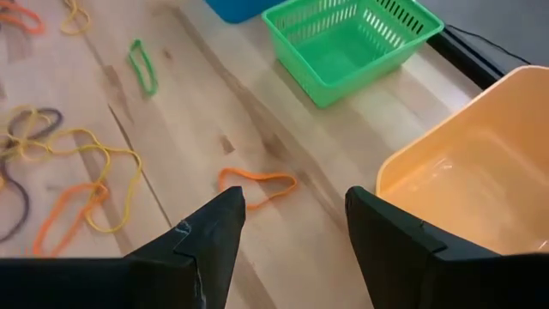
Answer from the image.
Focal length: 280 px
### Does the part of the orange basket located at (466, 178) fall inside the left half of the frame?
no

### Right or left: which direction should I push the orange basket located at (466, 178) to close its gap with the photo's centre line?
left

